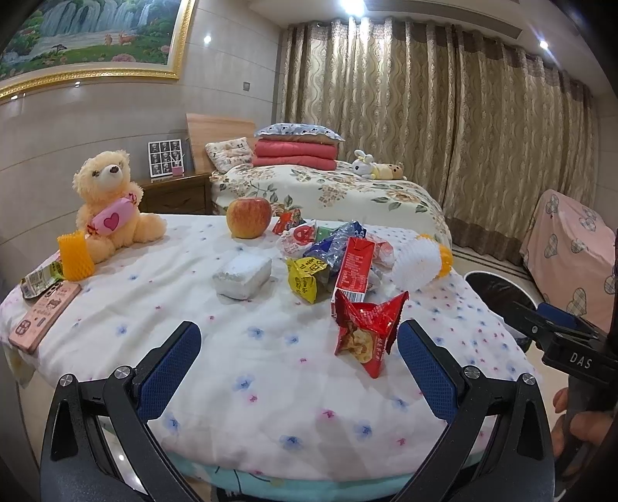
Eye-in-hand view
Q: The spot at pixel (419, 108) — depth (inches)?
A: 65.0in, roughly.
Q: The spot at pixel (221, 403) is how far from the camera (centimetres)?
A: 15.6cm, roughly.
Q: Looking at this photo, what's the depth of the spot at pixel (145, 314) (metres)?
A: About 0.230m from the camera.
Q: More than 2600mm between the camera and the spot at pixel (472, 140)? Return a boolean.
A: false
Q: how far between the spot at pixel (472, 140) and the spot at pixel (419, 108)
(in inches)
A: About 22.3in.
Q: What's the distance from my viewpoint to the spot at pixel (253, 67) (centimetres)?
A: 181.0cm, roughly.
